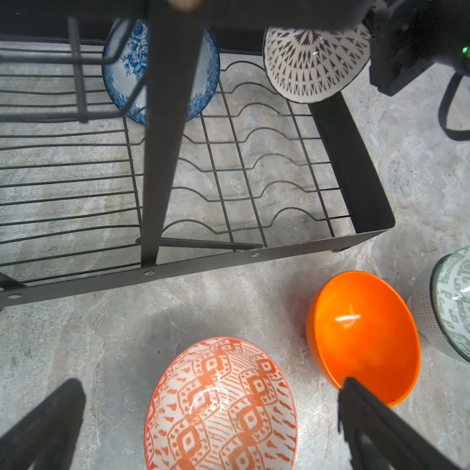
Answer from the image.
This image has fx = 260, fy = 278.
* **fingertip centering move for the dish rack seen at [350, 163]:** right by 17cm, up by 2cm
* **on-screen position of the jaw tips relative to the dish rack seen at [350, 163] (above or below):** below
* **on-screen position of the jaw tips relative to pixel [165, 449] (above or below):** above
